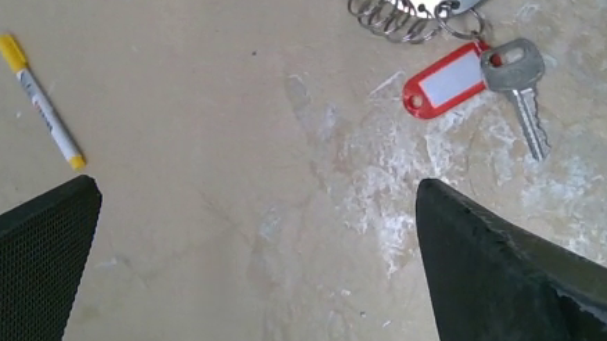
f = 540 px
object length the red tag (millimeters) ... 40
the red tag width (real) (millimeters) ... 21
the yellow segment at (7, 46) depth (millimeters) ... 438
